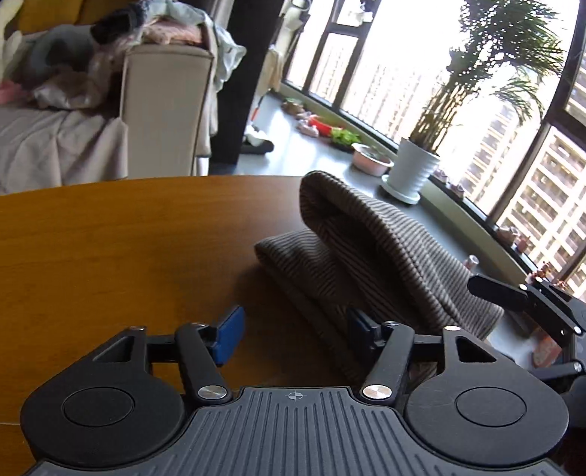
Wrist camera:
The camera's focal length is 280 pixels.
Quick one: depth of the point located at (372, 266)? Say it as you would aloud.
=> Seven inches
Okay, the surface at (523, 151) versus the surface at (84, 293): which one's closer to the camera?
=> The surface at (84, 293)
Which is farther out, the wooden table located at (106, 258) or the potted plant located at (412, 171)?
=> The potted plant
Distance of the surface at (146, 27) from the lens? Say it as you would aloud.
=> Twenty inches
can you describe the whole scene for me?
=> it's an indoor room seen past a black gripper, with a brown wooden tabletop and a crumpled grey cloth item standing up on it. behind the table there's a pile of clothes and fabric on the left and a leafy plant in a white pot by big windows on the right. tall buildings are visible outside.
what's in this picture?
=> a black gripper with blue-tipped parts reaches toward a folded piece of dark grey fabric on a wooden table, with a window and plants behind it.
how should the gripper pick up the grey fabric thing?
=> pinch a raised fold and lift
